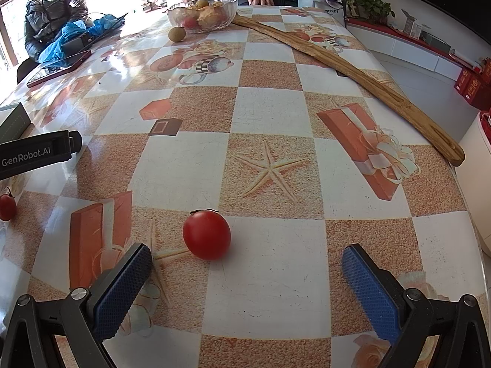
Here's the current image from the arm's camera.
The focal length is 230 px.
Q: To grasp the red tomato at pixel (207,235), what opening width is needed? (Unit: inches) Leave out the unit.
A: 0.9
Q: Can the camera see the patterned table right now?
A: Yes.
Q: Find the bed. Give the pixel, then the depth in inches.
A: Not found.
